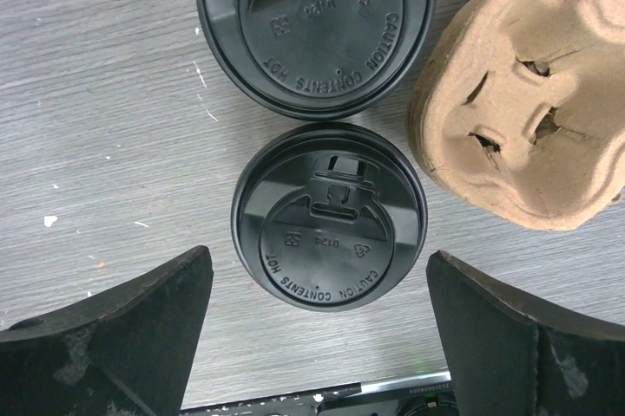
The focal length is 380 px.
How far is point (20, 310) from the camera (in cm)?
29.2
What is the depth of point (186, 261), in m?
0.126
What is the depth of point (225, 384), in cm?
32.2
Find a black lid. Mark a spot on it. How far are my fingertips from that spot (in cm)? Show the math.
Where the fingertips would meet: at (318, 258), depth: about 14.9 cm
Black lid: at (316, 55), depth: about 13.8 cm
Ahead = object depth - fingertip depth = 13.8 - 14.9 = -1.1 cm
Right of the fingertips: about -0.1 cm
Down from the fingertips: about -7.6 cm
Straight-line distance = sqrt(ahead^2 + right^2 + down^2) = sqrt((-1.1)^2 + (-0.1)^2 + (-7.6)^2) = 7.7 cm
